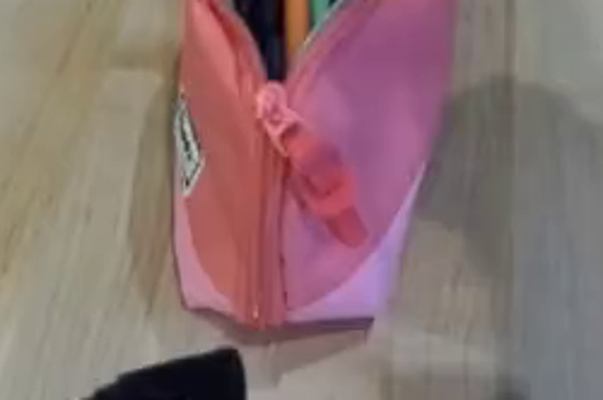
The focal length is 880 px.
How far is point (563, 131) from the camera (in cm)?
39.3
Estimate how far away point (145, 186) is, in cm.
35.7
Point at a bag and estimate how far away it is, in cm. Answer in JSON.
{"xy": [305, 148], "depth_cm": 26.4}
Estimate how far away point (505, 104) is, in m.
0.397
